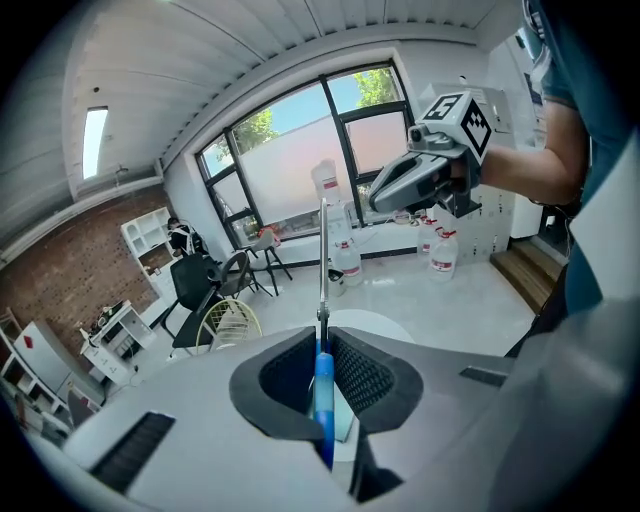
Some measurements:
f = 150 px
how far apart point (386,143) and point (247,257)
In cm, please. Answer: 252
how far apart point (204,148) and point (281,186)
In cm, please. Answer: 207
how far apart point (226,169) and point (377,232)
In cm, please. Answer: 307
i need the depth for point (226,169)
In cm, please. Answer: 252
